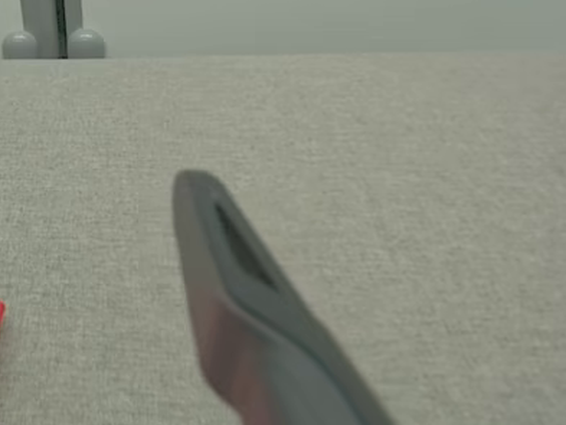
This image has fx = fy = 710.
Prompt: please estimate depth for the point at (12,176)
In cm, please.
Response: 31.8

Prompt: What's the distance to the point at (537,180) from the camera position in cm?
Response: 36.5

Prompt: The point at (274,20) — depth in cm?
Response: 72.5

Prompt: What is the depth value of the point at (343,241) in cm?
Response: 31.3

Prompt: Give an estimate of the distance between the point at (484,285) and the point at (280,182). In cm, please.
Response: 9.0

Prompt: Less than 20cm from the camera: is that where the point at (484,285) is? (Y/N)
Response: N

